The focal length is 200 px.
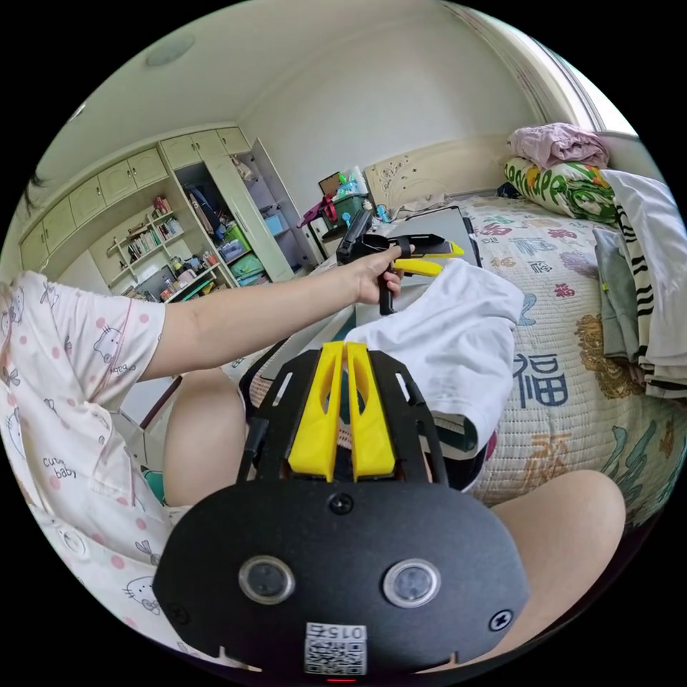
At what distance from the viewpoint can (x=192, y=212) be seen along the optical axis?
7.004 feet

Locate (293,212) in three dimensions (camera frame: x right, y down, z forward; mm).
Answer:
(-966, -2621, 3256)

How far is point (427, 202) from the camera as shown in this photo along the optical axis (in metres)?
1.91

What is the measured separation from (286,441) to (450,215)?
1.83 meters

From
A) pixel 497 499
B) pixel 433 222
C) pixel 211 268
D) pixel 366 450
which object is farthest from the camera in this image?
pixel 211 268

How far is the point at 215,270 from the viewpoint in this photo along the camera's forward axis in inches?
107.56

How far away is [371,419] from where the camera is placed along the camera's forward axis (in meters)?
0.07

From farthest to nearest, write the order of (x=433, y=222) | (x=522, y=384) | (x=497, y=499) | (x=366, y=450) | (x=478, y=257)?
(x=433, y=222) → (x=478, y=257) → (x=522, y=384) → (x=497, y=499) → (x=366, y=450)

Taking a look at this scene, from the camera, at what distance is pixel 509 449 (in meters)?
0.21

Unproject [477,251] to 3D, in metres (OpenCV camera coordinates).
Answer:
(0.507, -0.379, 0.618)

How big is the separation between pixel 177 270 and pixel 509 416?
400.5 cm

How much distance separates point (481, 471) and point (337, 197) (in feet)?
10.72

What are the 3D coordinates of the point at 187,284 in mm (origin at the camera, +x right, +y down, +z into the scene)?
(-2307, -976, 2341)

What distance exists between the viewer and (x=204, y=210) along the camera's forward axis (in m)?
2.29

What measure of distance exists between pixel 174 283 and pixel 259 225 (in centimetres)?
175.3

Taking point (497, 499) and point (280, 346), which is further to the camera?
point (280, 346)

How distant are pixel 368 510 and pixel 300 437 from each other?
0.04m

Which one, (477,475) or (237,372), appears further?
(237,372)

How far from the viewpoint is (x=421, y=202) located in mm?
1959

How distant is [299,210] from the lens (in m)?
3.22

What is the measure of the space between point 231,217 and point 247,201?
0.41 meters

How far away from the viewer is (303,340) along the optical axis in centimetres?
62.6

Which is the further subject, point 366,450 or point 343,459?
point 343,459
